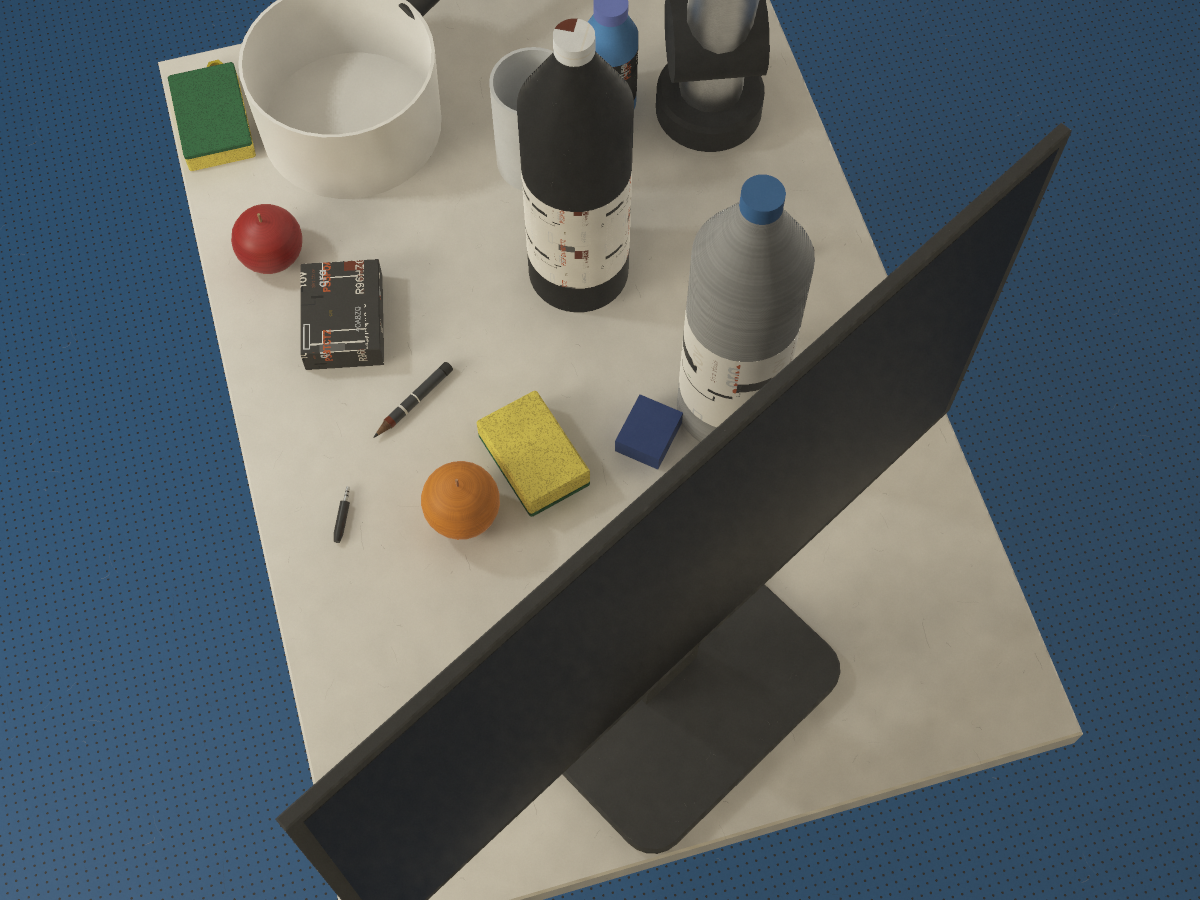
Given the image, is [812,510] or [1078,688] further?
[1078,688]

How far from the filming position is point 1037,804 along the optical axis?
1917 millimetres

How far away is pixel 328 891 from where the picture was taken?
187.2 cm

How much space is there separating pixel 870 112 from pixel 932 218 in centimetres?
19.8

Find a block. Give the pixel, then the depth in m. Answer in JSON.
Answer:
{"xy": [648, 431], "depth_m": 1.325}

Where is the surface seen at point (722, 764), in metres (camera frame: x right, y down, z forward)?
(0.093, 0.238, 1.216)

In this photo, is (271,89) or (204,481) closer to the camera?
(271,89)

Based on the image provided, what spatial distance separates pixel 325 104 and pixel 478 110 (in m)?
0.141

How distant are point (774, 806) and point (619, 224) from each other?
47.4 cm

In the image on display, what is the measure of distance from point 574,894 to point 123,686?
60.9 cm

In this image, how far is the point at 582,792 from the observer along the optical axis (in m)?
1.208

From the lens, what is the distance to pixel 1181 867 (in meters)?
1.886

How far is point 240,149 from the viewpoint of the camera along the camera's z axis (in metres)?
1.448

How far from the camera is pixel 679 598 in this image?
102.3 centimetres

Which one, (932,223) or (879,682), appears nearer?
(879,682)

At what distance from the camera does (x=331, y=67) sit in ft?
4.936

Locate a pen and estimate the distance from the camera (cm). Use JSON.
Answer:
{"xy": [415, 398], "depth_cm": 134.9}

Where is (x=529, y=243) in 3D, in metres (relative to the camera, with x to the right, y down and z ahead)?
(-0.059, -0.173, 1.345)

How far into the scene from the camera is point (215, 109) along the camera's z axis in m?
1.458
